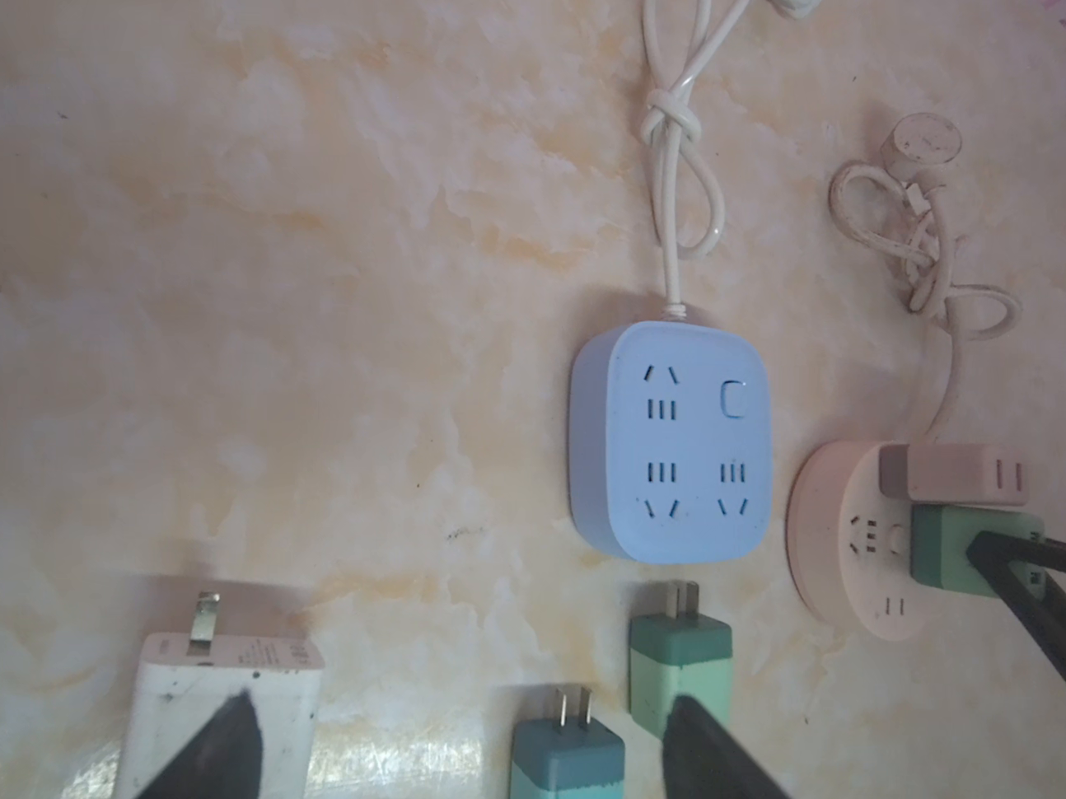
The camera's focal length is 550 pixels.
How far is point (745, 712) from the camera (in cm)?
28.9
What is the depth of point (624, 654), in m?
0.26
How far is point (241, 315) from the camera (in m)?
0.20
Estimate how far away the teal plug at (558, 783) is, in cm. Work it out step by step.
True size ≈ 4.6 cm
Endpoints: (510, 780), (623, 788)
Apparent size = √((623 - 510)² + (788 - 780)²) = 113 px
Distance from the camera = focal length × true size / apparent size = 550 × 4.6 / 113 = 22.4 cm
